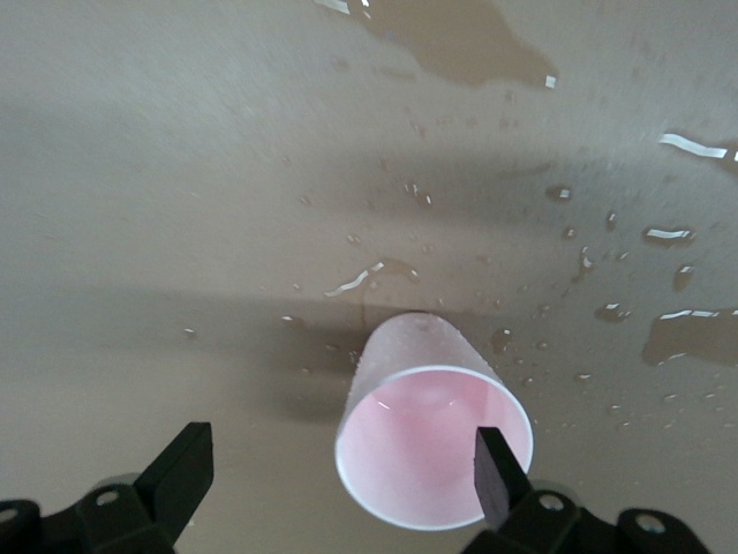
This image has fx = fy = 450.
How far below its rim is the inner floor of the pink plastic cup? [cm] 7.8 cm.
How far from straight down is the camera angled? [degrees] 17 deg.
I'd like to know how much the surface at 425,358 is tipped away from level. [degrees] 82 deg.
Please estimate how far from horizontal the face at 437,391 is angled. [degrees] 18 deg.
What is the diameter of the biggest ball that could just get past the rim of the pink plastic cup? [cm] 7.3 cm.
